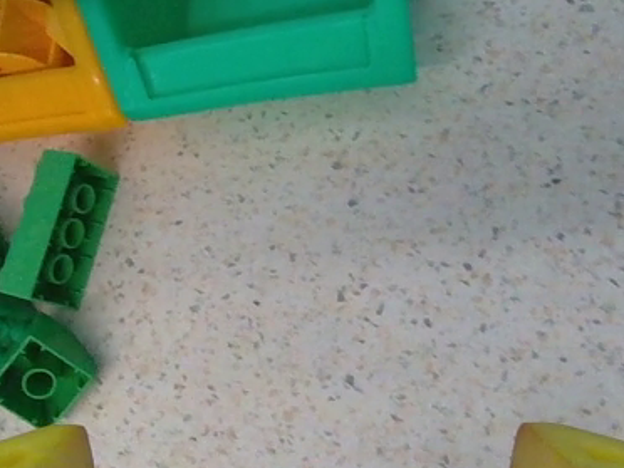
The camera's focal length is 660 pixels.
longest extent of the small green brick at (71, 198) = 62 mm
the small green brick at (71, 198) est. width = 34 mm
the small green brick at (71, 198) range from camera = 278 mm
